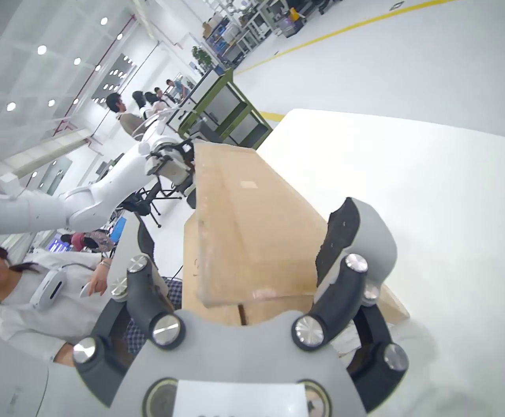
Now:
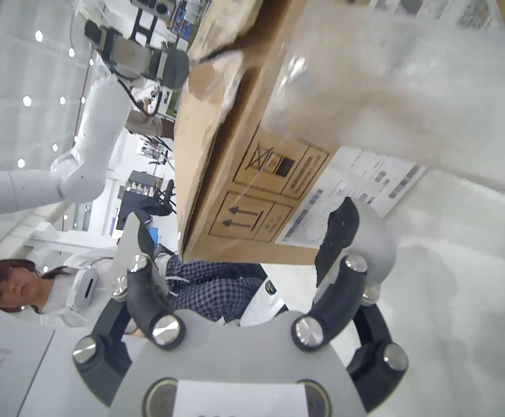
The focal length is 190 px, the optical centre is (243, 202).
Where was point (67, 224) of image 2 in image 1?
[33, 181]
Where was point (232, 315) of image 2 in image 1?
hidden
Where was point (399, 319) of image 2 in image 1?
out of view
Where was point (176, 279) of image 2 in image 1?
hidden
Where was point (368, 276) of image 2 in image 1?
on the gripper
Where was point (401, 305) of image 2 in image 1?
out of view
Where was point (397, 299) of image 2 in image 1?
out of view
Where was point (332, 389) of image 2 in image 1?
on the gripper
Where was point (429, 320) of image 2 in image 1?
out of view
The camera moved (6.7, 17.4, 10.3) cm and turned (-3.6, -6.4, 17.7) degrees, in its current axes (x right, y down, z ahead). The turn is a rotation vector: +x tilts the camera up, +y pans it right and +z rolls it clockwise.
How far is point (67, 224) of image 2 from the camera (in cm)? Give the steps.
In image 1: (33, 181)
Lens distortion: too large to triangulate
Depth by eye ≈ 572.2 cm
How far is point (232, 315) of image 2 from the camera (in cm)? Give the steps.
In image 1: hidden, so can't triangulate
Depth by eye ≈ 75.9 cm
